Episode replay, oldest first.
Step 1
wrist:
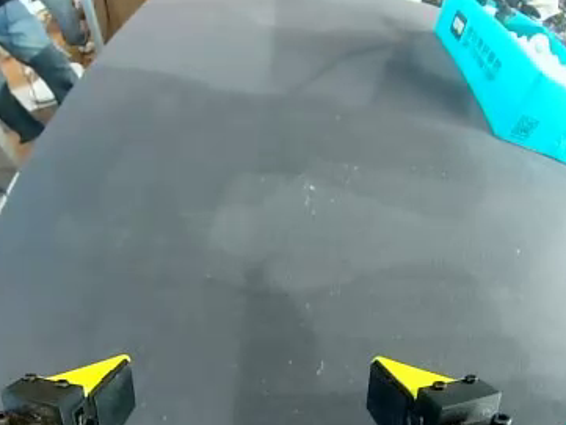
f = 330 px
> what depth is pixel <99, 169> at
31.9 cm
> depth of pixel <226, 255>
28.1 cm
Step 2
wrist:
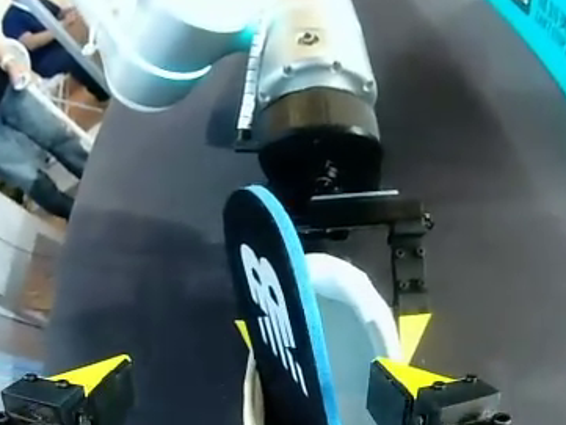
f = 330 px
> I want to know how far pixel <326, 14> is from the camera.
23.4 cm
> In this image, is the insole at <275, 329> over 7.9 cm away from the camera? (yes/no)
yes
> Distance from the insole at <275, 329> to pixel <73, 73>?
223.5 cm
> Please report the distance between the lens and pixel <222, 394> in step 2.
22.7 cm
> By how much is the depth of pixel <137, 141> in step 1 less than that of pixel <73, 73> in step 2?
131.1 cm
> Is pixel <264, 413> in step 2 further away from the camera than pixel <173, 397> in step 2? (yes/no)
no
